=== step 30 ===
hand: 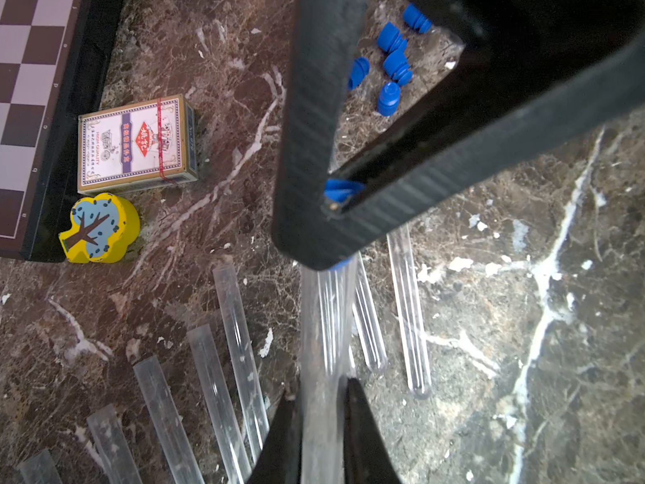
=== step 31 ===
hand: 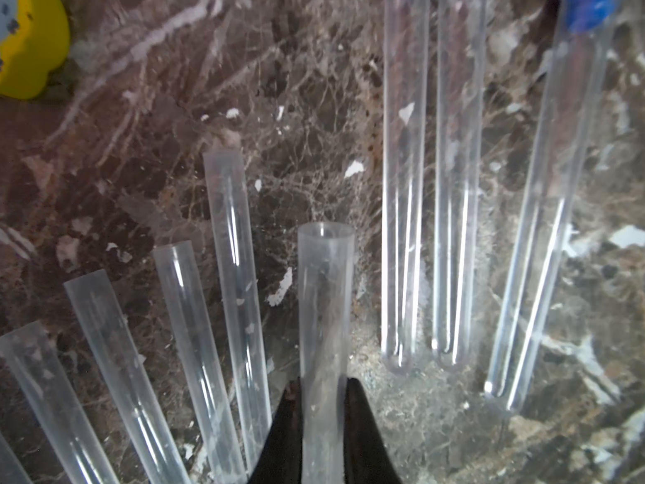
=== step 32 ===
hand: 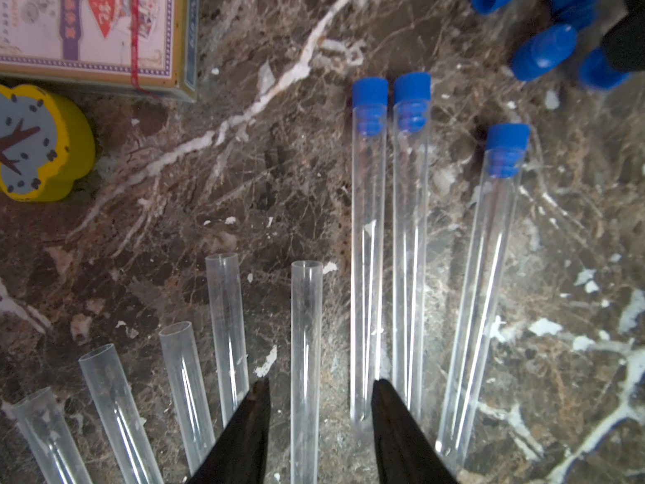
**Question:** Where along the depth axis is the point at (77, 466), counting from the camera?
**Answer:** 6.3 inches.

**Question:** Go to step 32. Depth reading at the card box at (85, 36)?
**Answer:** Estimated at 4.4 inches.

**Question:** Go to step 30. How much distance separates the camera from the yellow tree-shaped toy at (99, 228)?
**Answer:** I'd say 8.1 inches.

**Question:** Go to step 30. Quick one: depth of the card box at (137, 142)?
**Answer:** I'd estimate 8.1 inches.

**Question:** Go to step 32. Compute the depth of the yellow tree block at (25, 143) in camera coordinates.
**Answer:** Its depth is about 4.8 inches.

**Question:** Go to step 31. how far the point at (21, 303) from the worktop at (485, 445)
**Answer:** About 9.2 inches apart.

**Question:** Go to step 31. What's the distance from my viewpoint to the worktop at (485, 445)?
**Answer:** Depth: 5.3 inches.

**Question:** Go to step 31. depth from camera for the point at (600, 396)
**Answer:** Looks like 5.0 inches.

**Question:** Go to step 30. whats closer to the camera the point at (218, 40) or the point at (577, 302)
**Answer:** It's the point at (577, 302).

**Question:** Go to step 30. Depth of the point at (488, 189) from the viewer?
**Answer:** That's 7.7 inches.

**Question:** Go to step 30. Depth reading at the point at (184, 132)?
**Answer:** 8.0 inches.

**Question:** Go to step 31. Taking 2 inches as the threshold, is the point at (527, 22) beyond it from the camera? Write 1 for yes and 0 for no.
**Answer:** 1

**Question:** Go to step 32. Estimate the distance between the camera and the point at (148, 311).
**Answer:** The camera is 5.8 inches from the point at (148, 311).

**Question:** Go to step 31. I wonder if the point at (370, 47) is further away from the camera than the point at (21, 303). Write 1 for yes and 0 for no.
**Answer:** 0

